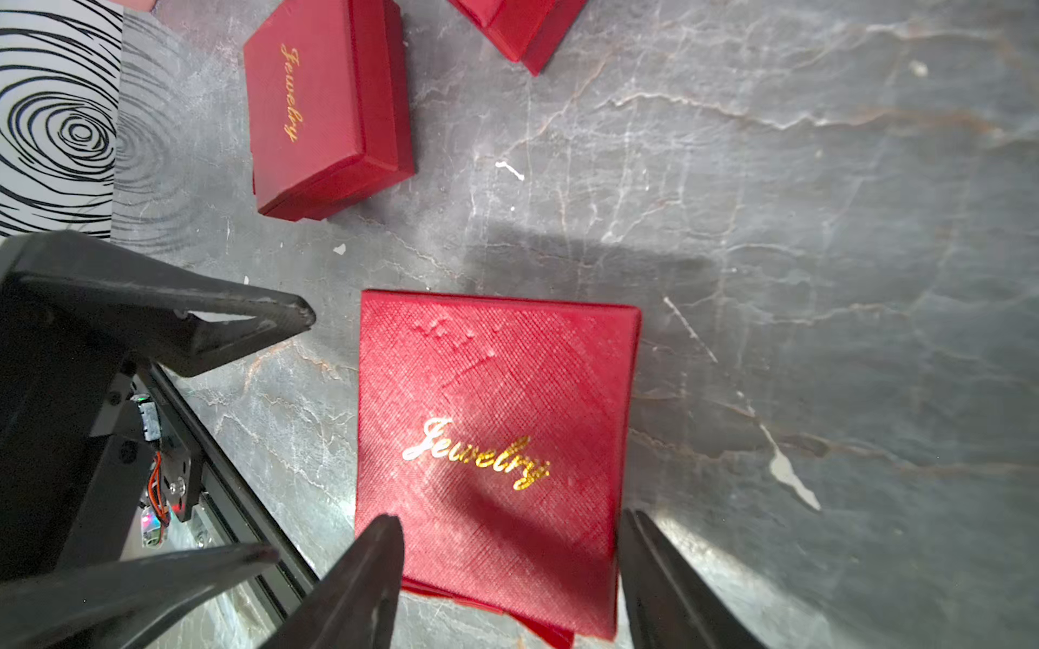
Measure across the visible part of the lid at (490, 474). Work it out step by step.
Actual span: about 8.3 cm
Edges: (482, 608), (502, 298)
Span in pixels = sqrt((502 - 482)^2 + (608 - 298)^2) = 311 px
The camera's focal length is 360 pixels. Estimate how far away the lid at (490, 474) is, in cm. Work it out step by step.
Distance from the camera = focal length * actual span / span in pixels = 360 * 8.3 / 311 = 9.6 cm
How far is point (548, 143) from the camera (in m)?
0.139
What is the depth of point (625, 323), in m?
0.091
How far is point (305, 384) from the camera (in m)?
0.231
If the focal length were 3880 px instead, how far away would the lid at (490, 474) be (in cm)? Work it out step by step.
Distance from the camera = focal length * actual span / span in pixels = 3880 * 8.3 / 311 = 103.5 cm
